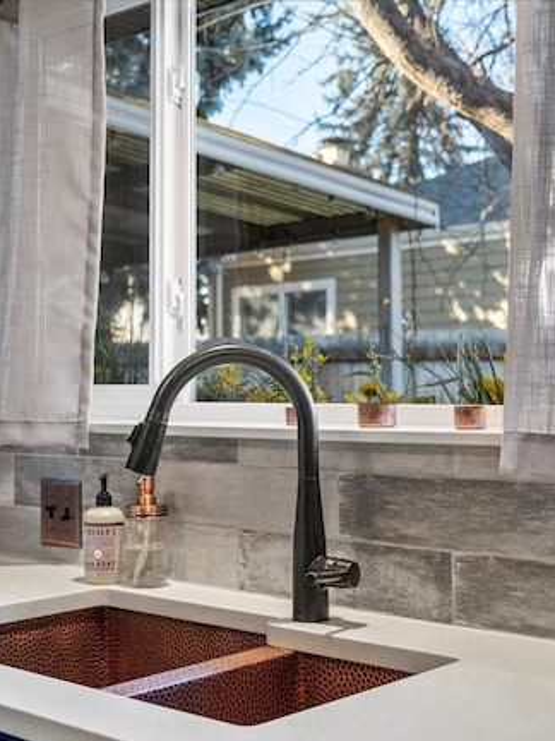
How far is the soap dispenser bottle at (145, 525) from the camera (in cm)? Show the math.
Opposite edges: (145, 476), (145, 587)
Physical size ≈ 19.3 cm
Apparent size = 587 - 476 = 111 px
Focal length ≈ 1080 px
Distance = focal length · physical size / apparent size = 1080 · 19.3 / 111 = 187.8 cm
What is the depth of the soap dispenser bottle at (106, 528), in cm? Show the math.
Opposite edges: (106, 473), (97, 584)
Physical size ≈ 19.5 cm
Apparent size = √((106 - 97)² + (584 - 473)²) = 111 px
Distance = focal length · physical size / apparent size = 1080 · 19.5 / 111 = 189.7 cm
